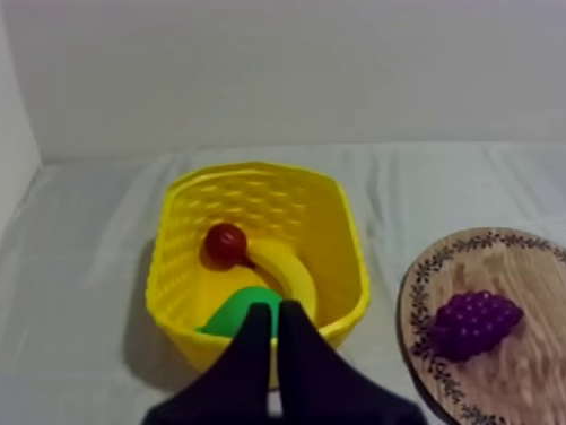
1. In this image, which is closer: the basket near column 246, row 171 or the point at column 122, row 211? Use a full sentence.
Of the basket near column 246, row 171 and the point at column 122, row 211, the lower depth value goes to the basket near column 246, row 171.
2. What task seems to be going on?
Picking and placing toy produce
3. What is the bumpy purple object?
It looks like a bunch of grapes.
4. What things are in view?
Basket, banana, red and green items, grapes, round board, gripper
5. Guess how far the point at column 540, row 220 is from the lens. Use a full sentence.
The point at column 540, row 220 lies at roughly 55.2 cm from the camera.
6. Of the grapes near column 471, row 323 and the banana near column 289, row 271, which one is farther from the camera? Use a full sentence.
When the banana near column 289, row 271 and the grapes near column 471, row 323 are compared by camera distance, the farther is the banana.
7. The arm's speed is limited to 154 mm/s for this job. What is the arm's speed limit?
The arm's speed limit is 154 mm/s.
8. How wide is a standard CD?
A standard CD is 12 cm across.
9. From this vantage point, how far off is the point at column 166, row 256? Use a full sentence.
In this image, the depth of the point at column 166, row 256 is roughly 40.1 cm.
